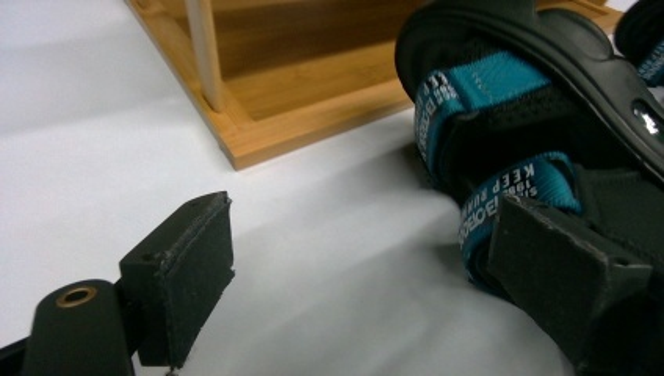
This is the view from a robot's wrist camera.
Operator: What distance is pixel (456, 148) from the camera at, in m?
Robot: 0.143
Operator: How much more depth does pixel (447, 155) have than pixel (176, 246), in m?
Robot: 0.079
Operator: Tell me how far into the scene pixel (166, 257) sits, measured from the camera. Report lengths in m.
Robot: 0.064
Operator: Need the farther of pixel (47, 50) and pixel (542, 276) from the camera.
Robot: pixel (47, 50)
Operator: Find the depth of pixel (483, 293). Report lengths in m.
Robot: 0.145
